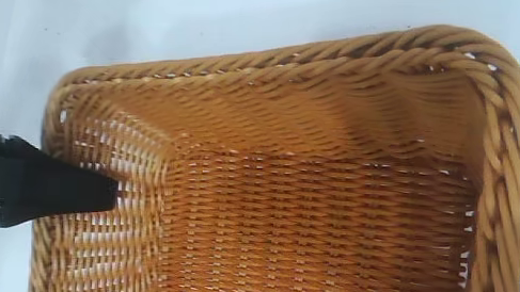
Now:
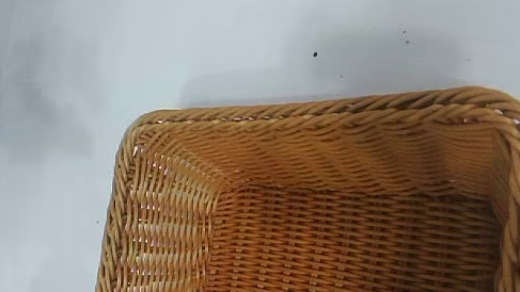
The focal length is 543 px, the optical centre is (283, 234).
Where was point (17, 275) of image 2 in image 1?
[19, 268]
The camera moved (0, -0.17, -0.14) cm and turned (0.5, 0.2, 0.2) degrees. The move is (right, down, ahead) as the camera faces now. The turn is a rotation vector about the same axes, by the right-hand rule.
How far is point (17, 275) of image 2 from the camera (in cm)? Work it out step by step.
Match in image 1: (19, 268)
Lens distortion: small
Corrected for the turn = (19, 268) rotated by (-0.5, -0.2, -0.2) degrees = (17, 274)
Disparity in y = 274 - 275 = -1 px, too small to triangulate
Depth by eye ≈ 60.8 cm
